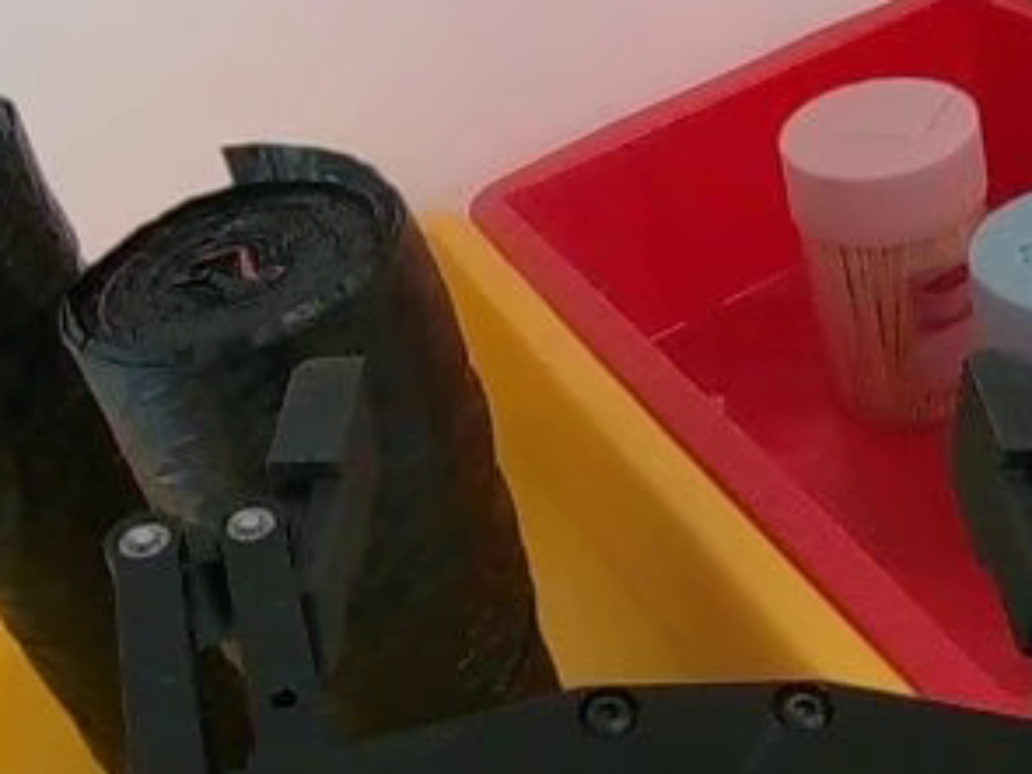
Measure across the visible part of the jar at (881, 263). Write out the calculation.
Actual size ≈ 9.0 cm
Edges: (881, 78), (881, 422)
Size in the image = 422 - 78 = 344 px
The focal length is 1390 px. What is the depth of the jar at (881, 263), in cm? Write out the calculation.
Depth = focal length · actual size / size in the image = 1390 · 9.0 / 344 = 36.4 cm
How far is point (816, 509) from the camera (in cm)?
25.2
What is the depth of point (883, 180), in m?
0.324
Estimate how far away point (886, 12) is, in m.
0.427
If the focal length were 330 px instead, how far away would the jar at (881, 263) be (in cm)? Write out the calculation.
Depth = focal length · actual size / size in the image = 330 · 9.0 / 344 = 8.6 cm
